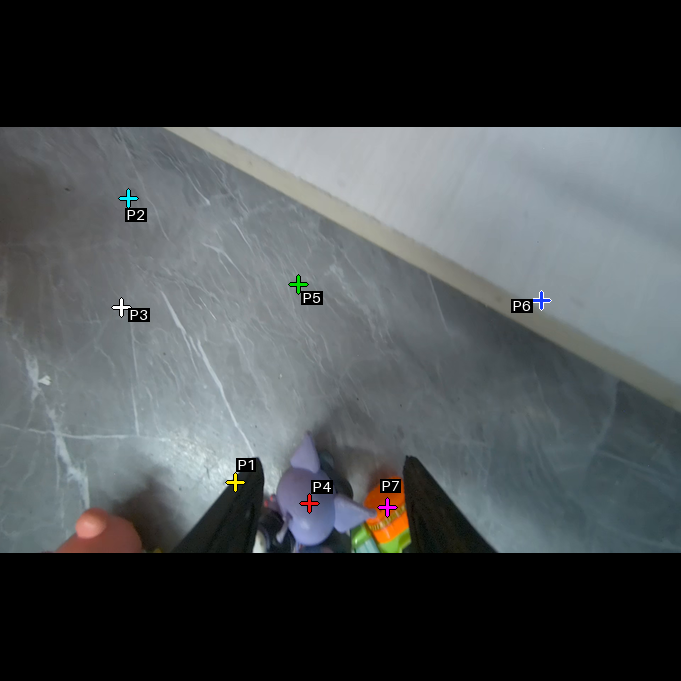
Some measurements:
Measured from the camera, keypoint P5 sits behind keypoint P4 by 0.043 m.
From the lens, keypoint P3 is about 0.161 m away.
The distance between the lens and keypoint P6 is 0.094 m.
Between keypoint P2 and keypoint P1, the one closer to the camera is keypoint P1.
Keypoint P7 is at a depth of 0.126 m.
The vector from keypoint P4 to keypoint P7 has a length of 0.041 m.
